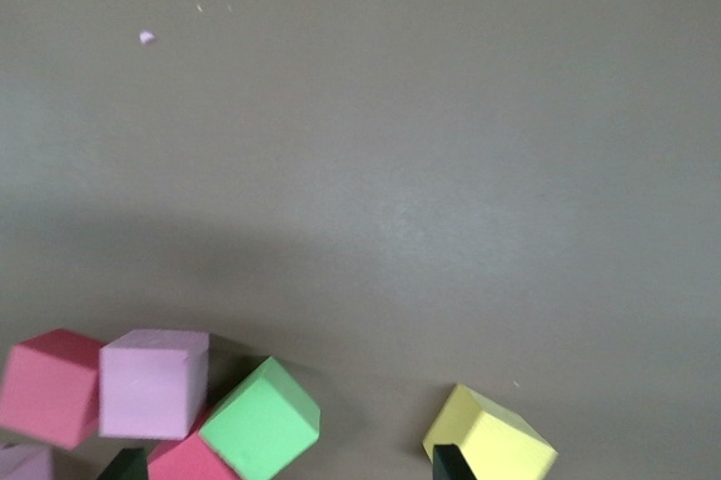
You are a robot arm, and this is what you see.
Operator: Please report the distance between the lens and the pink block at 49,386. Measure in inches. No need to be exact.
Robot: about 13 in
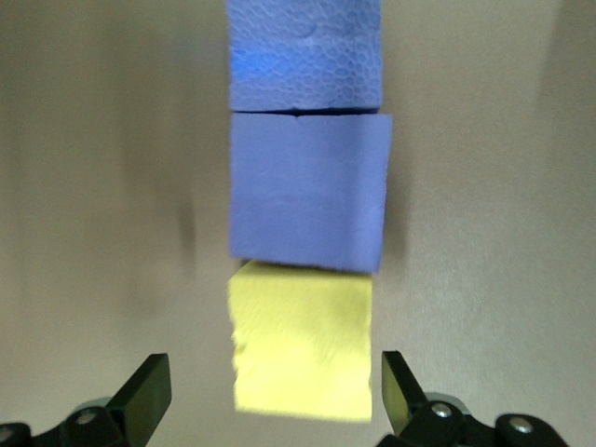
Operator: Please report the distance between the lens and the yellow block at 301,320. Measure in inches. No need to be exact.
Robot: about 6 in
